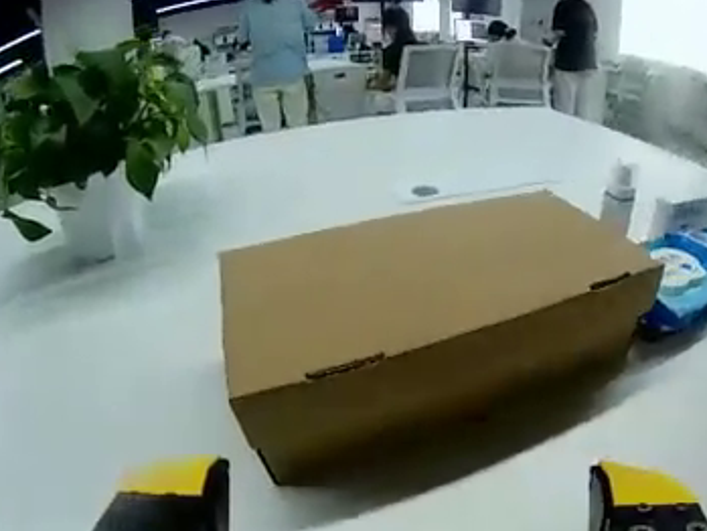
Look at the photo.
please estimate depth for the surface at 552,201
about 35 cm
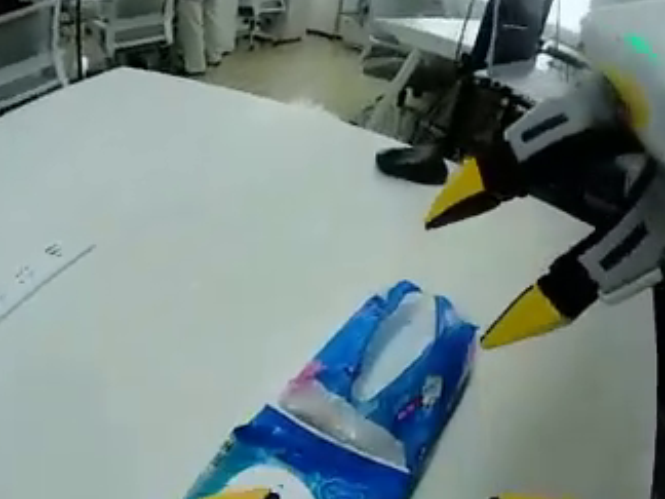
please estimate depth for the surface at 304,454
about 23 cm
